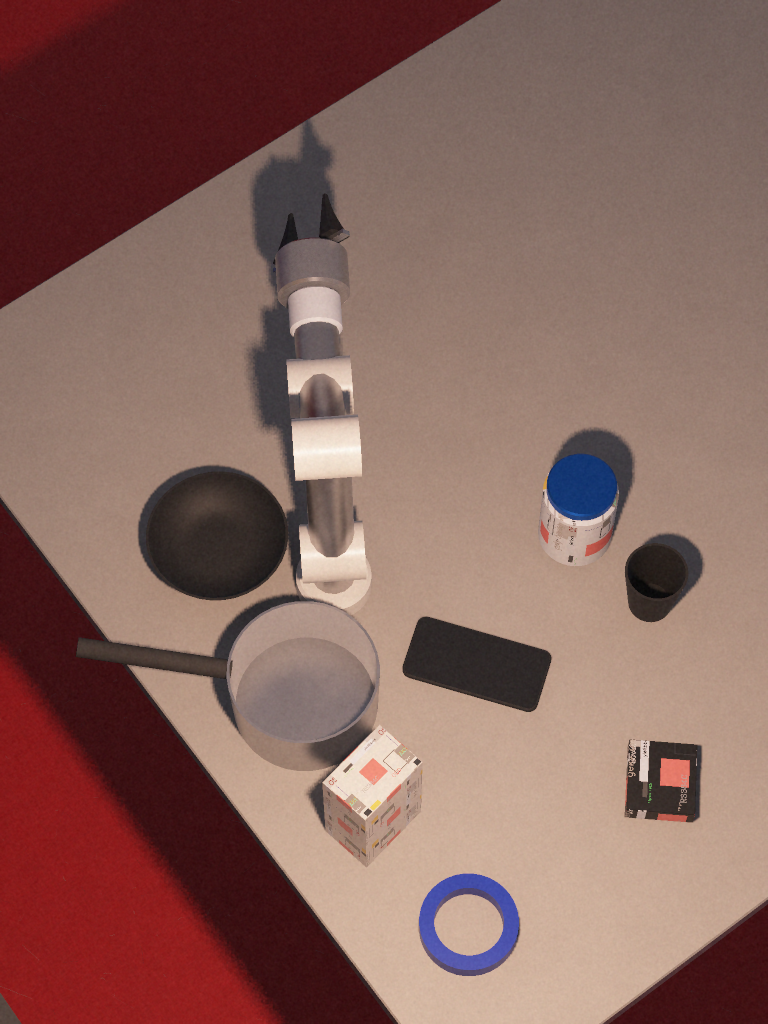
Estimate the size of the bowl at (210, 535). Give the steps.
Real span ~ 16.4 cm
Edges: (146, 541), (287, 530)
Apparent span = sqrt((287 - 146)**2 + (541 - 530)**2) = 141 px
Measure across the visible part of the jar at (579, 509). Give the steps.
Real span ~ 8.5 cm
Edges: (541, 505), (615, 514)
Apparent span = sqrt((615 - 541)**2 + (514 - 505)**2) = 75 px
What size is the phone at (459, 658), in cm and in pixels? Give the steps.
Real span ~ 15.8 cm
Edges: (410, 644), (543, 683)
Apparent span = sqrt((543 - 410)**2 + (683 - 644)**2) = 139 px
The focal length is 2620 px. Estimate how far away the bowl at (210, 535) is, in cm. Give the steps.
Distance = focal length * real span / apparent span = 2620 * 16.4 / 141 = 304.7 cm
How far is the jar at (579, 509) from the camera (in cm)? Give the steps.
Distance = focal length * real span / apparent span = 2620 * 8.5 / 75 = 296.9 cm
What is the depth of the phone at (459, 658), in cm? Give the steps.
Distance = focal length * real span / apparent span = 2620 * 15.8 / 139 = 297.8 cm
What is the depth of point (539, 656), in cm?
300.4
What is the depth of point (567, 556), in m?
3.035
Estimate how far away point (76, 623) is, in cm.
385.1
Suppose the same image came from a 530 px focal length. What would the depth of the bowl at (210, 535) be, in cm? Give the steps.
Distance = focal length * real span / apparent span = 530 * 16.4 / 141 = 61.6 cm
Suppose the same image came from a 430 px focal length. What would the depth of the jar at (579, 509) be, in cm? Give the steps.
Distance = focal length * real span / apparent span = 430 * 8.5 / 75 = 48.7 cm
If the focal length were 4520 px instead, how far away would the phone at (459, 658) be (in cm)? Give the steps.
Distance = focal length * real span / apparent span = 4520 * 15.8 / 139 = 513.8 cm
